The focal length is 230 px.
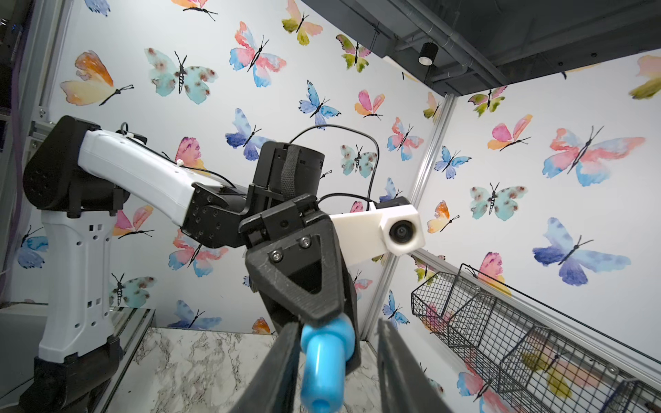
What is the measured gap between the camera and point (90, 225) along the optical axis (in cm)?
31.7

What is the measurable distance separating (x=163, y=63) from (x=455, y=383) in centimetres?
105.9

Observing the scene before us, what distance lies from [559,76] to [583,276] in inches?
17.88

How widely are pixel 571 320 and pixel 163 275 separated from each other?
0.97m

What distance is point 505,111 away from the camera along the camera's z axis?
0.68 metres

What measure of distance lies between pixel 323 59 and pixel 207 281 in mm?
726

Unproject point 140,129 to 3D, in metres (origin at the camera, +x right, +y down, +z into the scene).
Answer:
(-0.470, -0.174, 0.567)

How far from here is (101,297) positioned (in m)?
0.34

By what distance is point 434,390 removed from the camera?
64 mm

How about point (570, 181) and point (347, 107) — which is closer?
point (570, 181)

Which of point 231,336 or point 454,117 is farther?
point 454,117

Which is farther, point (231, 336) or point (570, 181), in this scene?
point (231, 336)

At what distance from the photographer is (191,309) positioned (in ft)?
2.31

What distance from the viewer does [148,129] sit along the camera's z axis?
57.3 centimetres

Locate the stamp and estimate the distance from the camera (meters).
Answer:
(324, 361), 0.087 meters

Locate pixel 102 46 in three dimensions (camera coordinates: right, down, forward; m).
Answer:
(-0.503, -0.323, 0.505)

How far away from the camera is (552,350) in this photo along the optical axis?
0.46 meters

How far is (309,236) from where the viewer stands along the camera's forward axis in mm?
148
